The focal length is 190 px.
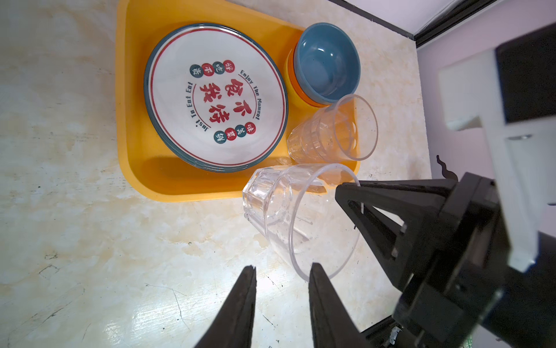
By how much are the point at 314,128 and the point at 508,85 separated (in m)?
0.208

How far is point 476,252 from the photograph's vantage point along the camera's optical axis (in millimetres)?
90

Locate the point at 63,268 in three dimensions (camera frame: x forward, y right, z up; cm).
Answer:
(22.3, -24.9, -11.0)

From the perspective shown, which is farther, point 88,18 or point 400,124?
point 400,124

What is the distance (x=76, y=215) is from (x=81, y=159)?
2.52 inches

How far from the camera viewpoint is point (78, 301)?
0.740ft

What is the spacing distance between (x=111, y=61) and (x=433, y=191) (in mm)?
385

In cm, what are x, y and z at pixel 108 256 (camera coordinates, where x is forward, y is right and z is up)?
(24.1, -21.4, -10.6)

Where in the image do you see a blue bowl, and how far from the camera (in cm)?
[326, 63], 34.0 cm

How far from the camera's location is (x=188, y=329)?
272mm

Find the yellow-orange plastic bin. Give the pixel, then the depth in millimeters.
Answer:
[126, 126], 203 millimeters

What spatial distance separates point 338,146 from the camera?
0.249 metres

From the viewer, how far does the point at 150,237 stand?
0.860 feet

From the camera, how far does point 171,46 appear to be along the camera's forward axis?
0.849 ft

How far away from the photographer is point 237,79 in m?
0.307

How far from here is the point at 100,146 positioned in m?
0.248

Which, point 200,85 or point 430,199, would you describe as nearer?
point 430,199

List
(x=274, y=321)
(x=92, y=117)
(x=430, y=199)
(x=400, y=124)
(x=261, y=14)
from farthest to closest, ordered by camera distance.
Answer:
(x=400, y=124)
(x=274, y=321)
(x=261, y=14)
(x=92, y=117)
(x=430, y=199)

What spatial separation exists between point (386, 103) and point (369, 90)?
2.60 inches
